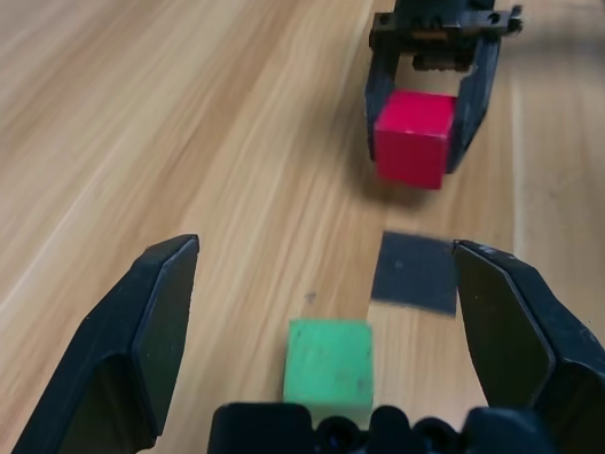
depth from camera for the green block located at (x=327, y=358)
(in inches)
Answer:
8.0 in
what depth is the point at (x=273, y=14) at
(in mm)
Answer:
496 mm
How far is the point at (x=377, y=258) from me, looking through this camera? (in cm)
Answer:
28.3 cm
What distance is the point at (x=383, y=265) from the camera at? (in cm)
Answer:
28.0 cm
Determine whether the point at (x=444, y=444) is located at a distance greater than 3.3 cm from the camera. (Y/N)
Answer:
Y
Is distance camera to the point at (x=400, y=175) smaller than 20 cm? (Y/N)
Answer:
N
